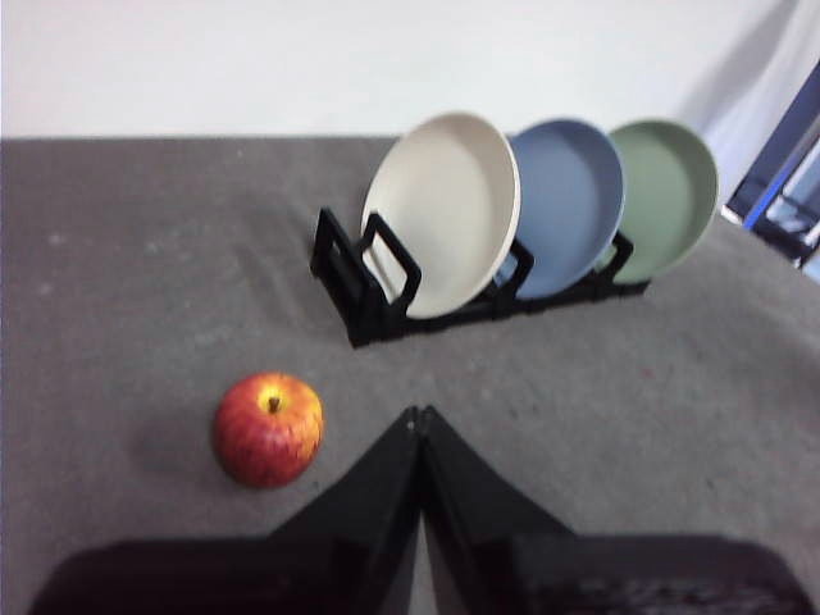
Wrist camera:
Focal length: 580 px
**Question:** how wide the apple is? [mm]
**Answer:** 70 millimetres

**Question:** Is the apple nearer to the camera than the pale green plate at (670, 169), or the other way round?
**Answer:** the apple

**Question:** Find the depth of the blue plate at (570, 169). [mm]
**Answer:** 621 millimetres

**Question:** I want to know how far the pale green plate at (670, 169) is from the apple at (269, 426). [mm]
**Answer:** 543 millimetres

